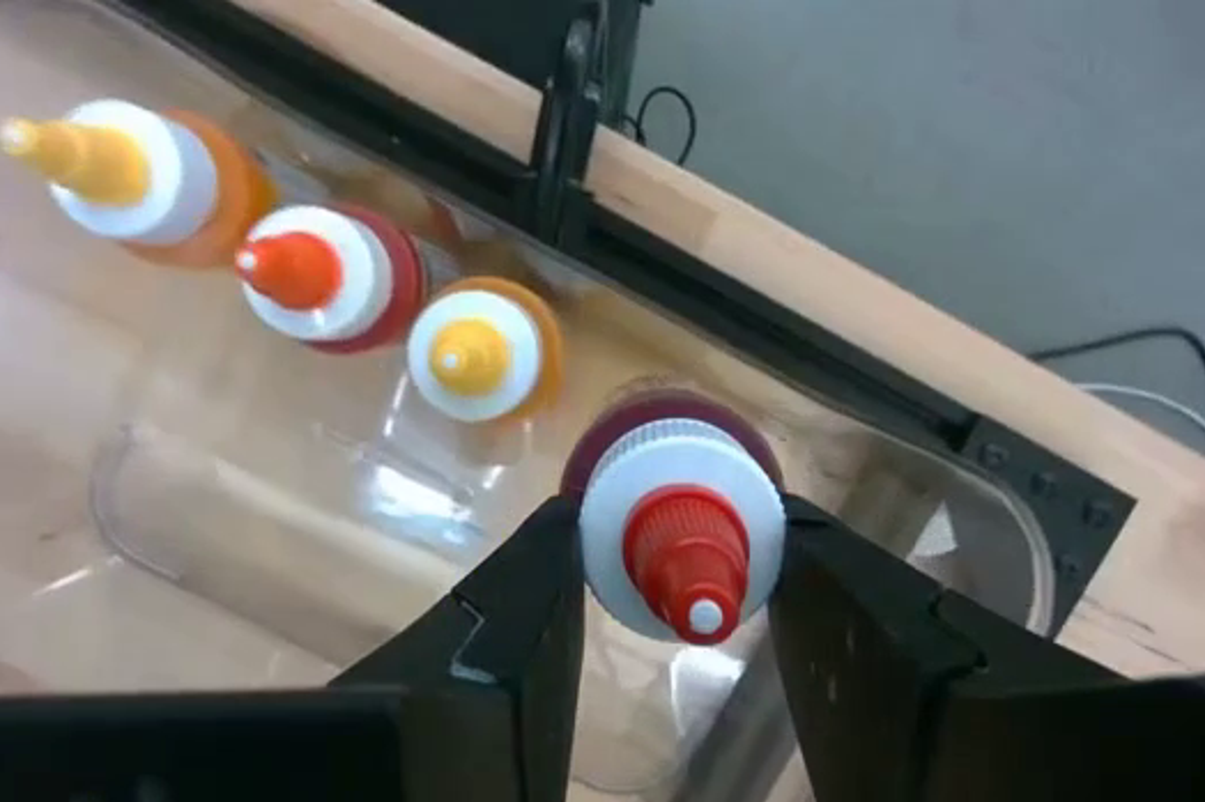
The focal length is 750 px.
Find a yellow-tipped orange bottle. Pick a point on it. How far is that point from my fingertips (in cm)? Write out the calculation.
Where the fingertips would meet: at (688, 538), depth ~ 10.9 cm
Yellow-tipped orange bottle: at (157, 182), depth ~ 14.7 cm
Forward = object depth - fingertip depth = 14.7 - 10.9 = 3.8 cm
Right of the fingertips ~ -10.1 cm
Down from the fingertips ~ -6.4 cm
Total distance = sqrt(forward**2 + right**2 + down**2) = sqrt(3.8**2 + (-10.1)**2 + (-6.4)**2) = 12.5 cm
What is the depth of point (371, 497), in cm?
25.5
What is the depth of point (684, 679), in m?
0.26
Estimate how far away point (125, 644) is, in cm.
25.6
